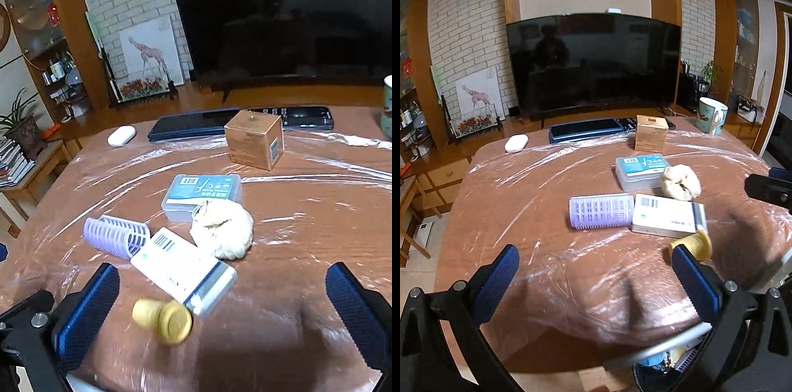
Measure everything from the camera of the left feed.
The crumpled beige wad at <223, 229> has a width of 0.055 m.
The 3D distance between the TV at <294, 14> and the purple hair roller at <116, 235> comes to 1.197 m.
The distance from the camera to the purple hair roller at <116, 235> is 0.227 m.
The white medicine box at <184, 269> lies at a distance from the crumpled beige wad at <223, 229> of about 0.050 m.
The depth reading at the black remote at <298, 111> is 0.387 m.
